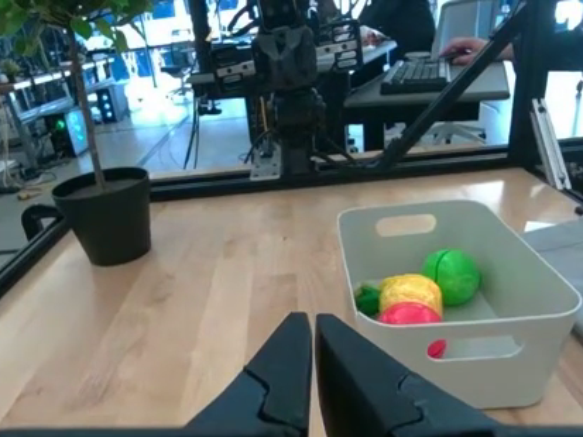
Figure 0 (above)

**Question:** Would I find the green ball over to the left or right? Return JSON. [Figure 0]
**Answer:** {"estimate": "right"}

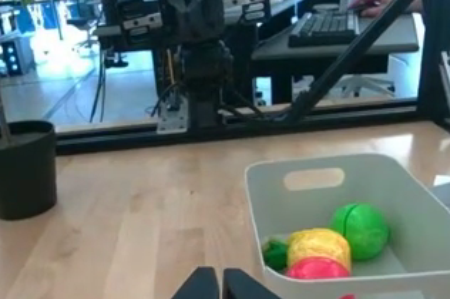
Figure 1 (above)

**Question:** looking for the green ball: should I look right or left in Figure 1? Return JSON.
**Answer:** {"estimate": "right"}

